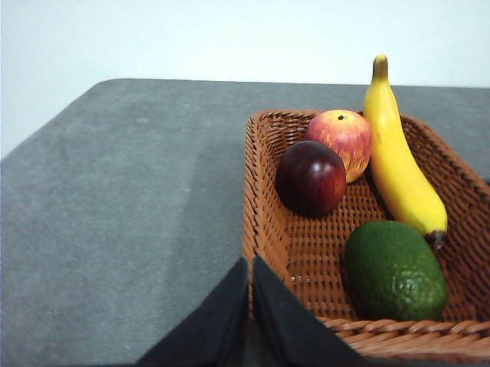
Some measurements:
Input: State the distance between the gripper fingertips and the avocado. In cm, please.
Output: Around 12.5 centimetres.
Input: how much distance between gripper fingers and the wicker basket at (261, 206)
In cm, please.
Output: Around 12.9 centimetres.
Input: In this picture, the dark red fruit is left of the gripper or right?
Output: Right.
Input: Before grasping the banana, should you move the gripper right? Write 1 for yes and 0 for no.
Output: 1
Input: Where is the red-yellow apple left-right relative to the gripper fingers, and how far in cm?
Output: Right by 8.6 centimetres.
Input: Tell me the distance from the viewpoint to the dark red fruit. In cm, please.
Output: Around 29.4 centimetres.
Input: Distance from the jaw tips to the red-yellow apple along the approach axis in cm?
Output: Around 22.0 centimetres.
